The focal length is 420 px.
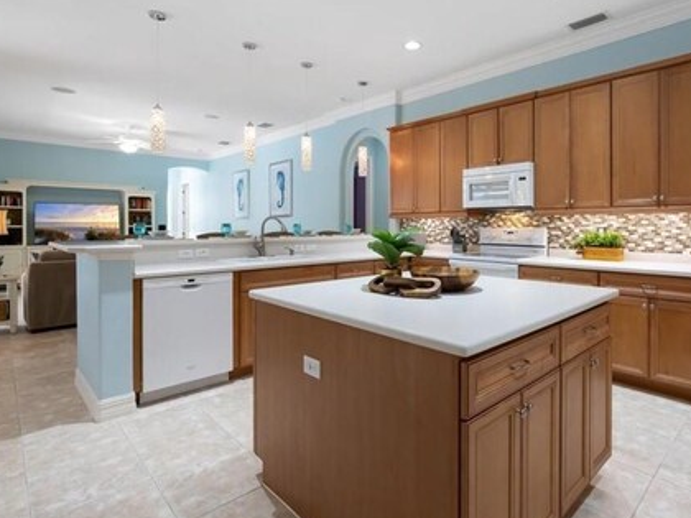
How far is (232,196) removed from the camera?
32.0 feet

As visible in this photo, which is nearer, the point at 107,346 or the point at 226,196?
the point at 107,346

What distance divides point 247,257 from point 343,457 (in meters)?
2.74

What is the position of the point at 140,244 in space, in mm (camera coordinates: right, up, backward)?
(-1424, 121, -3255)

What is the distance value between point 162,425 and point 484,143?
140 inches

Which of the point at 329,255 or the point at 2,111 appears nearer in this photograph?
the point at 329,255

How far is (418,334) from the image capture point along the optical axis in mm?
1171

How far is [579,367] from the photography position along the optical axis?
1.58 m

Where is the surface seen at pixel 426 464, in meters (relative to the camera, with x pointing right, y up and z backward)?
(0.24, -0.57, -1.19)

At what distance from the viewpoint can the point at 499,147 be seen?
3.97 meters

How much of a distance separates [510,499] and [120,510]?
161 centimetres

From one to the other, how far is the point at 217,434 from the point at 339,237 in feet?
8.36

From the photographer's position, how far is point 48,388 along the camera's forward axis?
11.2ft

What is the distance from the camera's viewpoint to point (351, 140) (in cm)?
627

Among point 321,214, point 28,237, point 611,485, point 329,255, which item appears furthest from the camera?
point 28,237

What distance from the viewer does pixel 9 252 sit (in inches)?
334

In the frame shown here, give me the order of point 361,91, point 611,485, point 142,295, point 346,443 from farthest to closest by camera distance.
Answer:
point 361,91 > point 142,295 > point 611,485 > point 346,443

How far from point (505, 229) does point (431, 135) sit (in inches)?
54.9

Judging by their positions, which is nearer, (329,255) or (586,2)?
(586,2)

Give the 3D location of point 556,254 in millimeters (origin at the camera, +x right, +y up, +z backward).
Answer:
(2030, 52, -3802)

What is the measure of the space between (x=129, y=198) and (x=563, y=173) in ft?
29.2

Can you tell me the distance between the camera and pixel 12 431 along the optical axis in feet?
9.09

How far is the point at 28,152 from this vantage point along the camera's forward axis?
28.8ft
